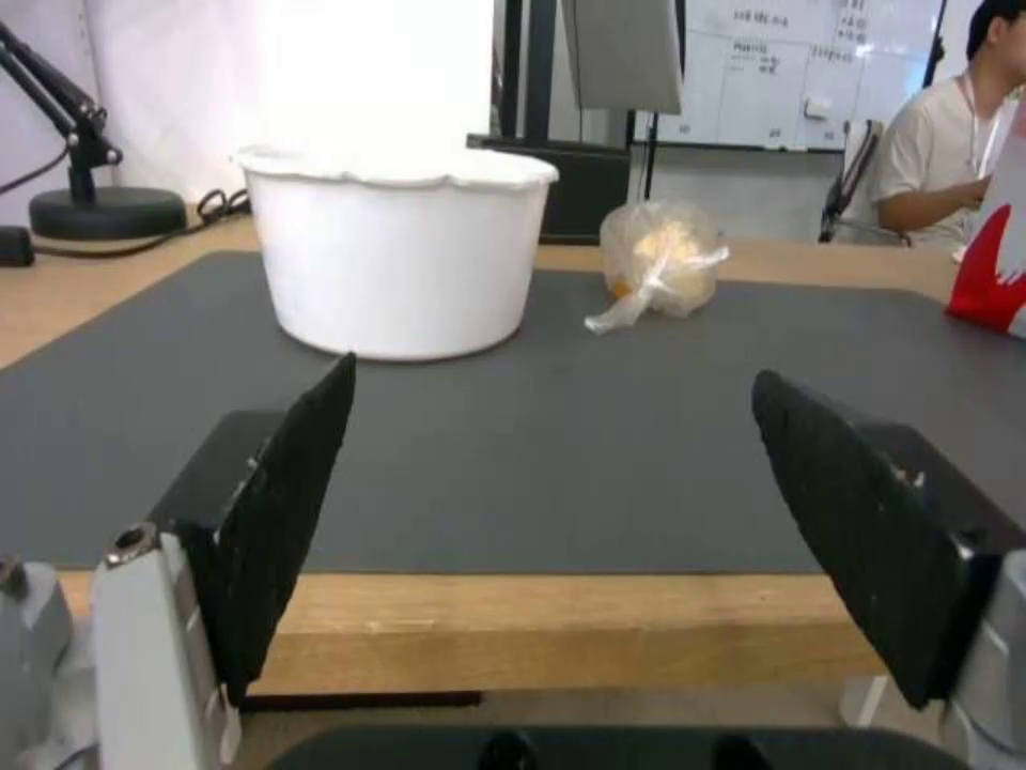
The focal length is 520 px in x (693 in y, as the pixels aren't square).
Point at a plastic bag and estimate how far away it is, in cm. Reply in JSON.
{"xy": [657, 262], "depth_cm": 42.9}
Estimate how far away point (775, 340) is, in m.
0.412
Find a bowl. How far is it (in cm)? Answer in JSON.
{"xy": [395, 256], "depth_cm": 29.8}
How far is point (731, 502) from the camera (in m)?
0.240
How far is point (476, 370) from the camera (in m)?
0.331
